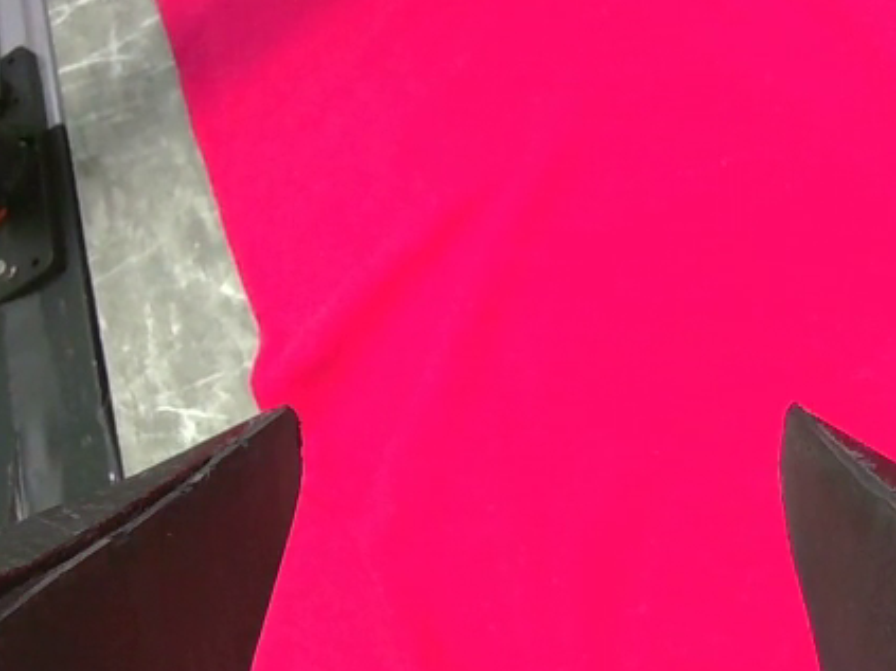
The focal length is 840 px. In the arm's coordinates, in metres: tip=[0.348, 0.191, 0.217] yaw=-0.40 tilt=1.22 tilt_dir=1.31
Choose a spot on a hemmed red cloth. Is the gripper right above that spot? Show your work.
Hemmed red cloth: at (625, 140)
Spot straight below the gripper: (737, 526)
Offset right in the image ≈ -0.040 m
Offset up in the image ≈ 0.180 m
Image right, in the arm's axes = (cos(yaw), sin(yaw)) = (cos(-0.40), sin(-0.40)) = (0.921, -0.389)
Image up, in the arm's axes = (-sin(yaw), cos(yaw)) = (0.389, 0.921)
Move = offset right * image right + offset up * image up = -0.040 * (0.921, -0.389) + 0.180 * (0.389, 0.921) = (0.033, 0.181) m
New position = tip + move = (0.348, 0.191) + (0.033, 0.181) = (0.381, 0.372) m
Distance to move = sqrt(0.033^2 + 0.181^2) = 0.184 m
Lined up (within 0.02 m)? 0.184 >= 0.02, so no
